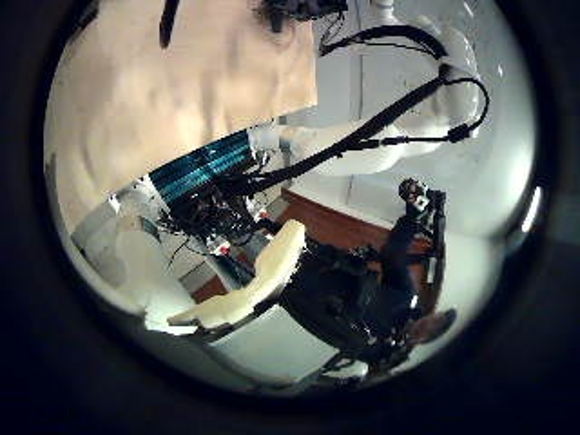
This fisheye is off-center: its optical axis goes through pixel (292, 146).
1. Need depth of the point at 247,113 from the camera.
38.8 centimeters
2. Is the point at 281,48 less than 93 centimeters out from the lens? Write 1 for yes and 0 for no.
1
3. Estimate the true distance between the point at 260,24 and the point at 334,225.
164.4 centimeters
4. Find the distance between the point at 203,138 and the camera.
29.8 centimeters
5. Please determine whether the point at 292,67 is closer to the camera than the point at 334,225. Write 1 for yes and 0 for no.
1
6. So how far away from us is the point at 325,225 in this picture?
132.2 centimeters
7. Quick one: depth of the point at 260,24?
33.1 centimeters
8. Can you measure the point at 281,48 to the point at 247,113?
28.1 centimeters
